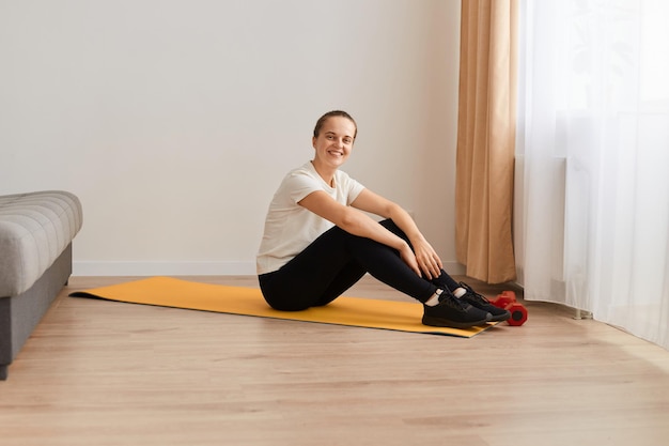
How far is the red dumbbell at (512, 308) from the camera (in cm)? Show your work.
Opposite edges: (500, 293), (523, 324)
Real size: about 13.8 cm
Size in pixels = sqrt((523 - 500)^2 + (324 - 293)^2) = 39 px
Focal length: about 880 px
Depth = focal length * real size / size in pixels = 880 * 13.8 / 39 = 311.4 cm
